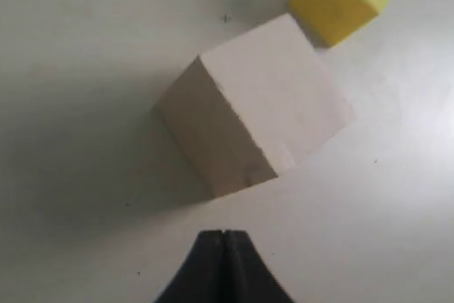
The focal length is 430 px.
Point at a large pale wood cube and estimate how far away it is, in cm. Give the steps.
Position in the image: (256, 104)
Edge pixels: (215, 48), (291, 167)
Size in pixels = √((291 − 215)² + (167 − 48)²) = 141 px
Real size ≈ 6.8 cm
Depth = focal length × real size / size in pixels = 430 × 6.8 / 141 = 20.7 cm
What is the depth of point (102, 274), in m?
0.247
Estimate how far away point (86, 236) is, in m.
0.249
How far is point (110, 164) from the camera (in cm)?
26.6
